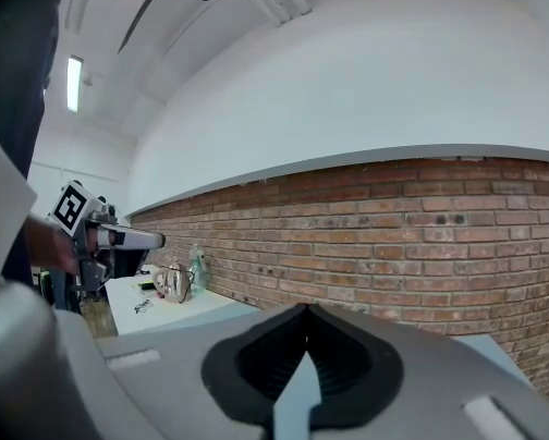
<question>Estimate depth: the spot at x=426, y=178. Reply in plain English.</question>
<answer>The depth is 425mm.</answer>
<question>Who's farther from the camera here, the spot at x=231, y=87 or the spot at x=392, y=291? Reply in plain English.</question>
<answer>I'd go with the spot at x=231, y=87.</answer>
<question>In this picture, how far from the camera is the spot at x=261, y=157? Reply in plain English.</question>
<answer>Its depth is about 696mm.</answer>
<question>Going by depth from the camera, is the spot at x=304, y=370 the nearer one relative to the spot at x=318, y=216?</question>
<answer>Yes</answer>
<question>Quick one: depth of the spot at x=398, y=119? Reply in plain English.</question>
<answer>The spot at x=398, y=119 sits about 387mm away.</answer>
<question>Compute the norm of the vector from the spot at x=261, y=157 to the spot at x=392, y=291. Reply in plain English.</question>
<answer>That's roughly 738mm.</answer>
